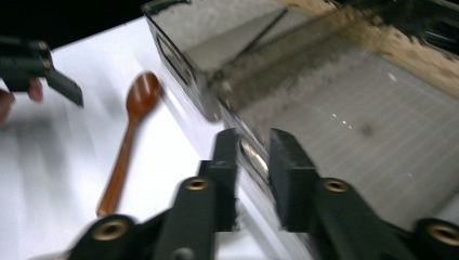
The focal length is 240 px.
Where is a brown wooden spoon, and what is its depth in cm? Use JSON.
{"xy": [127, 151], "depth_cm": 24.9}
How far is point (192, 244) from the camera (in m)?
0.050
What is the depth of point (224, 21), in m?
0.363
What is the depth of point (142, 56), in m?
0.362
